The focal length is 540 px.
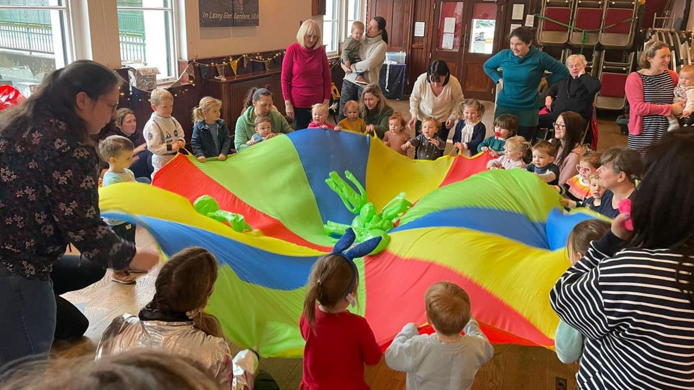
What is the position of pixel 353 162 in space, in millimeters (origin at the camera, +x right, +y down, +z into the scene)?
(42, -214, 3568)

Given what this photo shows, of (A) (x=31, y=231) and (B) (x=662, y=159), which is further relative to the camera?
(A) (x=31, y=231)

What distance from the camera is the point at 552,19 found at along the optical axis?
8.39 meters

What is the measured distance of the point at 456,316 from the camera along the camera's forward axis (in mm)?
1599

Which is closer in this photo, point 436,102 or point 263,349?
point 263,349

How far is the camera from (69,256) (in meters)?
2.30

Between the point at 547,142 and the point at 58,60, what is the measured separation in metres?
3.60

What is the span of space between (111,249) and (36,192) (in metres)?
0.25

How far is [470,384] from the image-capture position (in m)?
1.70

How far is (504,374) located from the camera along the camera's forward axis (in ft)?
7.85

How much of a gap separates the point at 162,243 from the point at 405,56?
8.28 meters

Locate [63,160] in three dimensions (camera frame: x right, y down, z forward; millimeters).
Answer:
(-781, -95, 1493)

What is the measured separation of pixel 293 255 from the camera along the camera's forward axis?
8.58 feet

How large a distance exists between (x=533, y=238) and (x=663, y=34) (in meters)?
6.72

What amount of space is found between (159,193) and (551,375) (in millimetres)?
1983

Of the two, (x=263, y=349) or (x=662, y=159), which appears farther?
(x=263, y=349)

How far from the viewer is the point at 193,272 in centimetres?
147

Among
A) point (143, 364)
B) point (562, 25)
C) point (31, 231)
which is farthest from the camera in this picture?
point (562, 25)

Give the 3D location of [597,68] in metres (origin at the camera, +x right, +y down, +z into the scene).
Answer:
(3.85, -1.95, 8.30)

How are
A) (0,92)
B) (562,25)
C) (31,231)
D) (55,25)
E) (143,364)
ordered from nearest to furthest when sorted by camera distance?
1. (143,364)
2. (31,231)
3. (0,92)
4. (55,25)
5. (562,25)

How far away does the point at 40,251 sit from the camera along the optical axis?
1.58m

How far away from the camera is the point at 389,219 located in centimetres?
287

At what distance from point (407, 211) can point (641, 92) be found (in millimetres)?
2175
